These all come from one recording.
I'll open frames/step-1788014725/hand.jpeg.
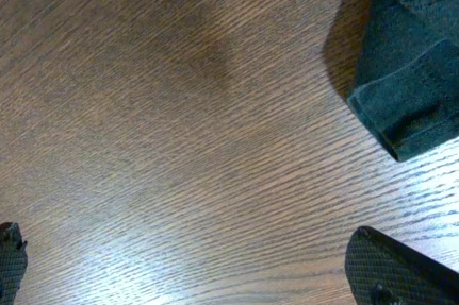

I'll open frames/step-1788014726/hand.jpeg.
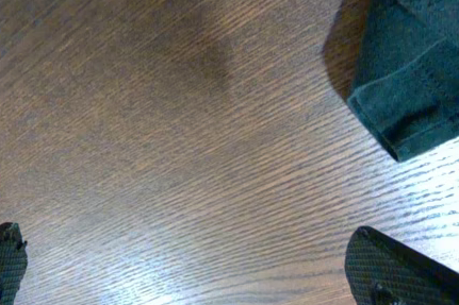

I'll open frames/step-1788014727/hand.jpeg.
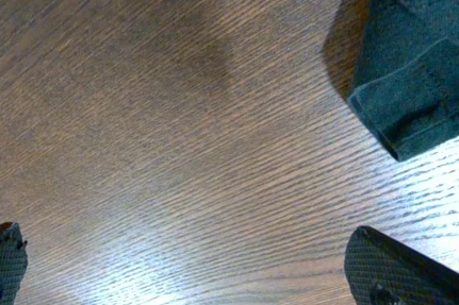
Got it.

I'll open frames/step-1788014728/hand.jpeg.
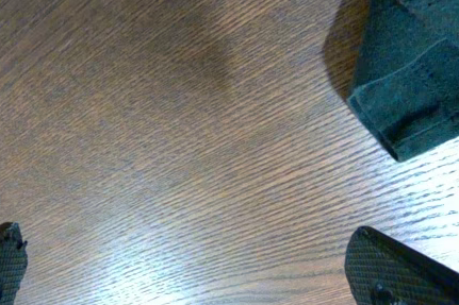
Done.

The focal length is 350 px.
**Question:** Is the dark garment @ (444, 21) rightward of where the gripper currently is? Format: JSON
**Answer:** {"value": true}

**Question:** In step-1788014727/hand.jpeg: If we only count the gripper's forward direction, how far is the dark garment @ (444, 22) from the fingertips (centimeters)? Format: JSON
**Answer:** {"value_cm": 2.8}

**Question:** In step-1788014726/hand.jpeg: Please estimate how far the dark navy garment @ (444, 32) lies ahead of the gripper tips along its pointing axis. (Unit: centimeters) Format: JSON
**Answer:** {"value_cm": 2.9}

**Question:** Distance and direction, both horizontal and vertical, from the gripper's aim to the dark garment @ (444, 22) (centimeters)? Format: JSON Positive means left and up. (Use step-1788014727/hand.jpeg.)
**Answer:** {"left_cm": -7.3, "up_cm": 5.5}

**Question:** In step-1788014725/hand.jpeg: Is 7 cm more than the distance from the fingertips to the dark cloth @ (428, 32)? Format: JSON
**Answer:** {"value": false}

